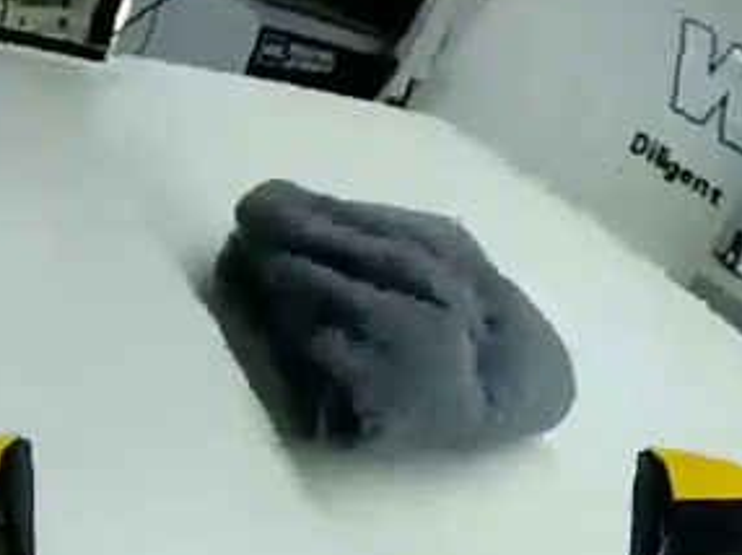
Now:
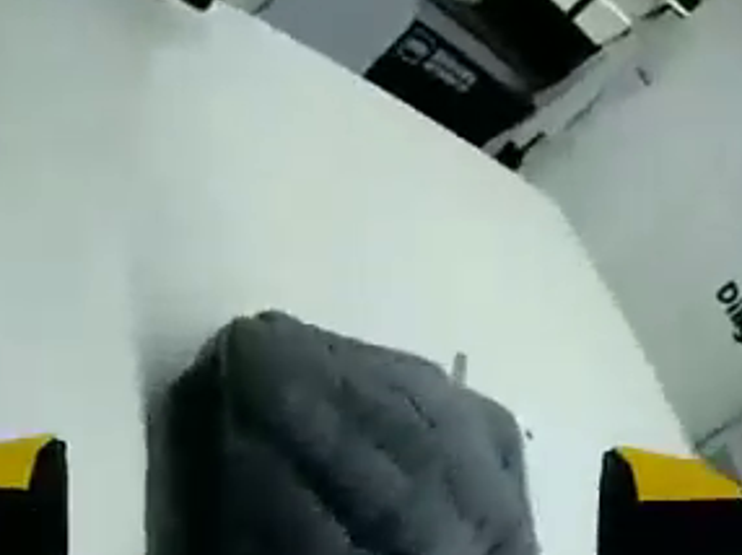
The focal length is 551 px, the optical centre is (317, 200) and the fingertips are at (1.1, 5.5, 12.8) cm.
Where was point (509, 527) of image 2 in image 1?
[482, 269]
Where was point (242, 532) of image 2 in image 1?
[307, 310]
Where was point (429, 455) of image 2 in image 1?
[401, 230]
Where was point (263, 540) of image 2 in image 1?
[322, 307]
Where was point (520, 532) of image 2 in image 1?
[491, 272]
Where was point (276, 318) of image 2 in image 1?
[270, 184]
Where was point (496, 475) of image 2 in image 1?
[454, 237]
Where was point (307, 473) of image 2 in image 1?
[328, 257]
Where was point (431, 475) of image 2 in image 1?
[408, 237]
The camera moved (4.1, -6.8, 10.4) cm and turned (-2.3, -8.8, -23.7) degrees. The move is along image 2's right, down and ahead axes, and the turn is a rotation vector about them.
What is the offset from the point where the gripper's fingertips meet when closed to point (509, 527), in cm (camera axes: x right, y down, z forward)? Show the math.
In image 1: (482, 269)
Lens distortion: too large to triangulate
Depth ~ 19.4 cm
Right of the camera ~ 8.2 cm
Down from the camera ~ 13.9 cm
Offset = (right, down, depth) - fingertips = (8.2, 13.9, 19.4) - (1.1, 5.5, 12.8) = (7.1, 8.4, 6.6) cm
Between the fingers? no
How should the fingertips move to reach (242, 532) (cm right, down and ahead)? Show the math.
In image 1: (307, 310)
Lens distortion: too large to triangulate
Depth ~ 16.1 cm
Right of the camera ~ -2.6 cm
Down from the camera ~ 11.3 cm
Offset = (right, down, depth) - fingertips = (-2.6, 11.3, 16.1) - (1.1, 5.5, 12.8) = (-3.7, 5.8, 3.3) cm
Between the fingers? no
